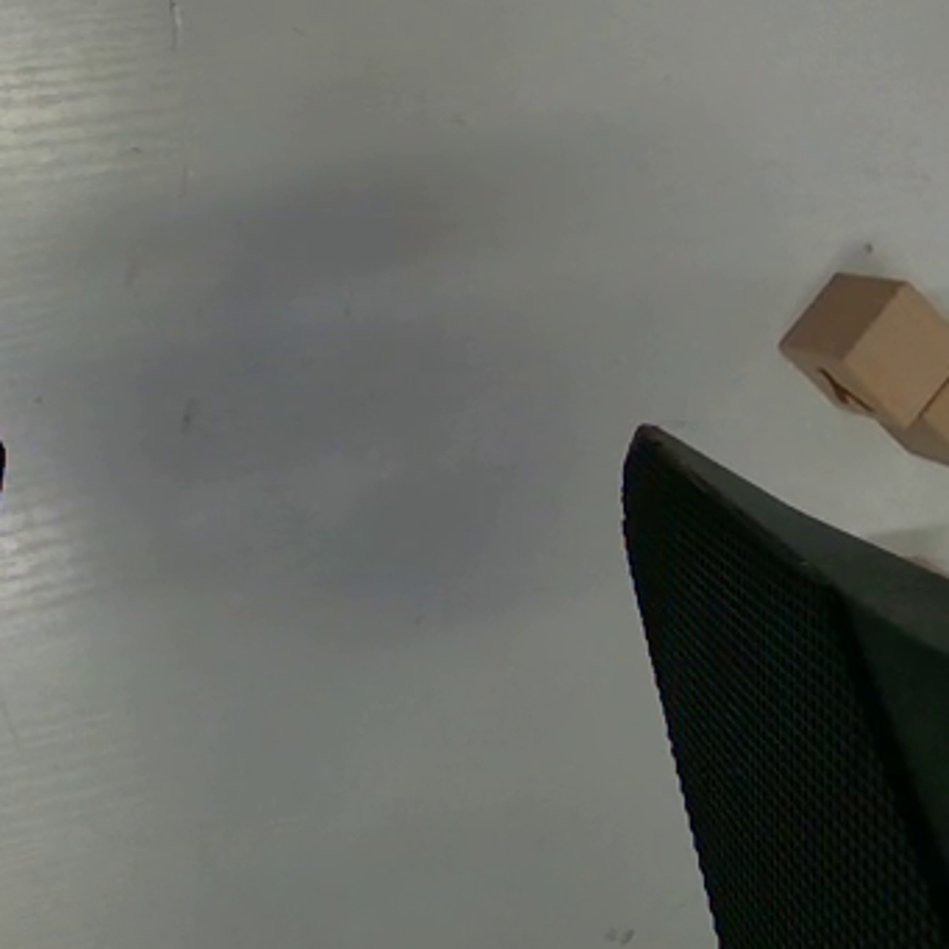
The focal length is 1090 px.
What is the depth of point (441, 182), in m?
0.292
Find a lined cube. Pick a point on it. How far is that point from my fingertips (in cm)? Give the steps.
Where the fingertips would meet: pixel (303, 442), depth ≈ 14.9 cm
Lined cube: pixel (872, 346), depth ≈ 29.4 cm
Forward = object depth - fingertip depth = 29.4 - 14.9 = 14.5 cm
Right of the fingertips ≈ 14.8 cm
Down from the fingertips ≈ -0.9 cm
Distance = sqrt(forward^2 + right^2 + down^2) = sqrt(14.5^2 + 14.8^2 + (-0.9)^2) = 20.7 cm
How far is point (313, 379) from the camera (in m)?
0.291
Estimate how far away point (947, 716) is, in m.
0.068
